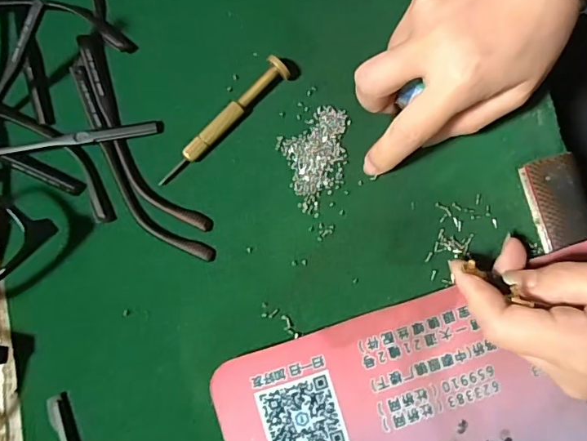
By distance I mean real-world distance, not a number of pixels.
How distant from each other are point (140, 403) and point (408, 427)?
0.452ft

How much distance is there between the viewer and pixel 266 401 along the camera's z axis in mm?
250

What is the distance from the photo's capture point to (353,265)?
0.848ft

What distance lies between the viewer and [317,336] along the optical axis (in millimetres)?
248

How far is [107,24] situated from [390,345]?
0.243m

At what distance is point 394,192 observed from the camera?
0.261 m

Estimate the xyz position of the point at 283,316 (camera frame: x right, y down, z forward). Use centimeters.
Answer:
(-0.4, 5.1, 25.8)

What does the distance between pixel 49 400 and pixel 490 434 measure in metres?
0.224

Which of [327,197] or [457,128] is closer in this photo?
[457,128]

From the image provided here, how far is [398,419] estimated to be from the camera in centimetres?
24.4

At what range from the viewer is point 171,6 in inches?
11.35

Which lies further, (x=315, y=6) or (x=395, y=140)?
(x=315, y=6)

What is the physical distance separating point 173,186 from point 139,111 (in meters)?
0.050

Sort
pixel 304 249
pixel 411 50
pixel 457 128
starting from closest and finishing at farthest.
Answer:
pixel 411 50 → pixel 457 128 → pixel 304 249

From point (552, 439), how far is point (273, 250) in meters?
0.173

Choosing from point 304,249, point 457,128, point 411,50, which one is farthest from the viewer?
point 304,249

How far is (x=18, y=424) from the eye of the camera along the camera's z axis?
26.7cm

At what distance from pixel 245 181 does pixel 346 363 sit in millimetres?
112

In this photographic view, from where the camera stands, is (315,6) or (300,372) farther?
(315,6)

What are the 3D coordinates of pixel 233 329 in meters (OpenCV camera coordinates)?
(-0.031, 0.057, 0.260)

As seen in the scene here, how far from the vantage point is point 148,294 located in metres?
0.268

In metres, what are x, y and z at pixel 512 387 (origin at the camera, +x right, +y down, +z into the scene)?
(0.113, 0.086, 0.240)

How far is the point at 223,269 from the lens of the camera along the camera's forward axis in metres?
0.266
